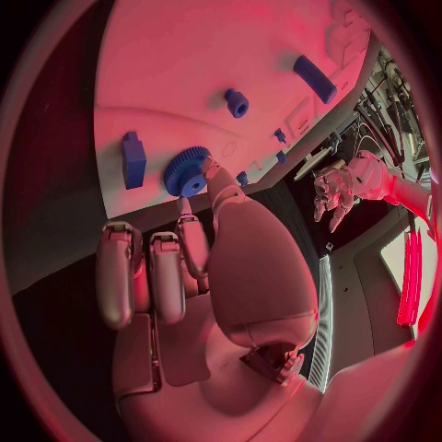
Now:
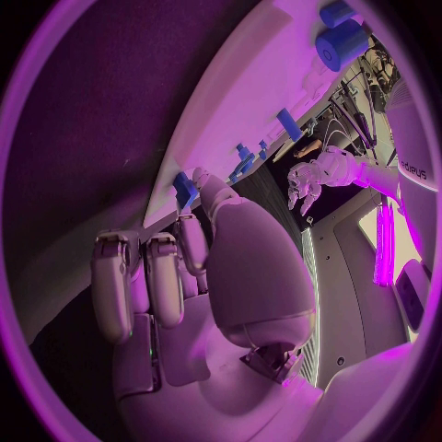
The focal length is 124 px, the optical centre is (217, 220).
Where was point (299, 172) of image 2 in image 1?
[328, 179]
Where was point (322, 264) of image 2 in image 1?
[339, 296]
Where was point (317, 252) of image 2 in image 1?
[335, 283]
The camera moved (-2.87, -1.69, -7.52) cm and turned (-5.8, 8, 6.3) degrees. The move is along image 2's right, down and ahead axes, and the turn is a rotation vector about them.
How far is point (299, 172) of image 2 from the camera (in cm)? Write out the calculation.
Match in image 1: (328, 179)
Lens distortion: too large to triangulate
Depth ≈ 33.9 cm
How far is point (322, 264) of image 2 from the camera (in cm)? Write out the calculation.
Match in image 1: (339, 296)
Lens distortion: too large to triangulate
Depth ≈ 164.7 cm
